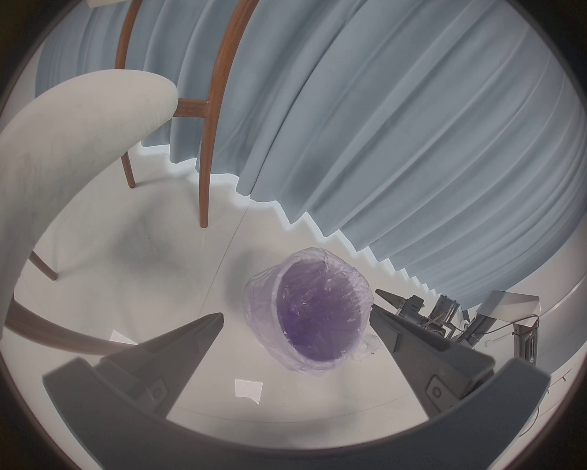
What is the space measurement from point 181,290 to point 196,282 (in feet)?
0.16

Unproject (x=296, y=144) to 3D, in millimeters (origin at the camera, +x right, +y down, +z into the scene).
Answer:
(9, -295, 474)

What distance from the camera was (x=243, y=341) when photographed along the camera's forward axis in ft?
1.25

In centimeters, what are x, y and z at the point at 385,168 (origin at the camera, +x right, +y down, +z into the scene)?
(31.4, -22.9, 47.3)

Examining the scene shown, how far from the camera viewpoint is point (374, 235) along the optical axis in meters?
0.70

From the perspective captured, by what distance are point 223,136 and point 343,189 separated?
0.50 m

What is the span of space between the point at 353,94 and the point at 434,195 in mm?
463

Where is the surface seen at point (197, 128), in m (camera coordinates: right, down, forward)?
(-0.354, -0.390, 0.457)

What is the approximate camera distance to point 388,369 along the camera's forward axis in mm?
524

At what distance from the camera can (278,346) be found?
0.23 meters

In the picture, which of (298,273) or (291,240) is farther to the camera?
(291,240)

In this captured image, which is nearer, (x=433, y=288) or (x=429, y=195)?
(x=429, y=195)

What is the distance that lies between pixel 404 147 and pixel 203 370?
86.3 cm

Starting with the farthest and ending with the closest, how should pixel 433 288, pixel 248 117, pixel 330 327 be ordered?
pixel 433 288, pixel 248 117, pixel 330 327

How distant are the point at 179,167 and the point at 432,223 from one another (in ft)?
3.83

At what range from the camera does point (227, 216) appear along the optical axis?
1.871 feet

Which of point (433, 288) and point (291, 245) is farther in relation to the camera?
point (433, 288)

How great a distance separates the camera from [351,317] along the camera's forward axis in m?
0.33

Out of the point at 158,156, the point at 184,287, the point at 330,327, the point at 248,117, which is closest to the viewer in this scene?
the point at 330,327

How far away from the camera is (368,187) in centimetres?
53.7

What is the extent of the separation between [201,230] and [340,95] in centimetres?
61.9

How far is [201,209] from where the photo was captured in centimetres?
42.7

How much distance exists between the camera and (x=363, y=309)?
12.97 inches
